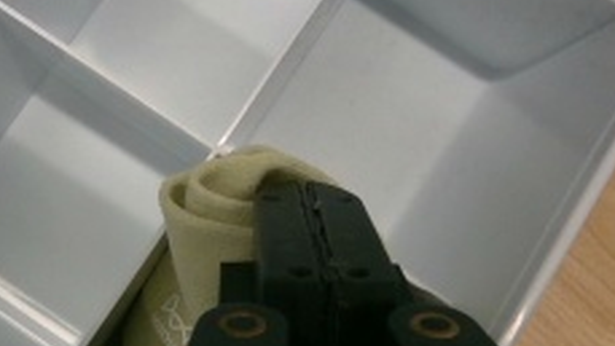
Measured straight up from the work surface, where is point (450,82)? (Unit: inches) 0.0
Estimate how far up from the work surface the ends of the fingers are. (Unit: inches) 2.6
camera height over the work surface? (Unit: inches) 7.0
